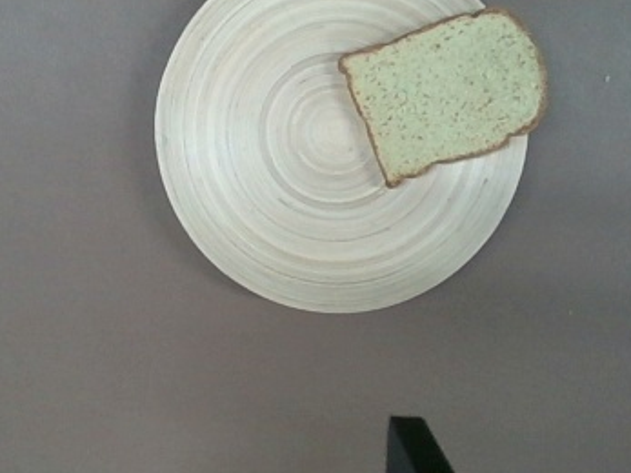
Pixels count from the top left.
how far between the plate at (273, 182) and the slice at (442, 93)
(A) 3.5 in
(B) 6.2 in
(C) 10.9 in
B
how wide would u say the slice at (442, 93) is
(A) 8.5 in
(B) 5.5 in
B
